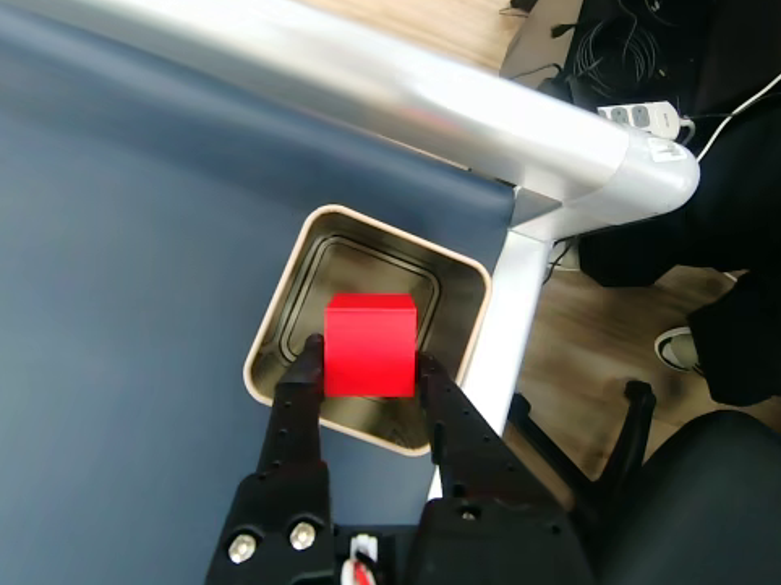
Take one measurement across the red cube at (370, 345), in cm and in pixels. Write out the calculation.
Real size ≈ 3.4 cm
Edges: (324, 345), (417, 345)
Size in the image = 417 − 324 = 93 px
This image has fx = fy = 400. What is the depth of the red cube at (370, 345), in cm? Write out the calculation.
Distance from the camera = focal length × real size / size in the image = 400 × 3.4 / 93 = 14.6 cm
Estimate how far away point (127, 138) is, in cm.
24.9
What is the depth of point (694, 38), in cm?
54.5
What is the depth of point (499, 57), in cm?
89.4
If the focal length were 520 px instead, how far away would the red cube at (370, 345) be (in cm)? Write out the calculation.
Distance from the camera = focal length × real size / size in the image = 520 × 3.4 / 93 = 19.0 cm
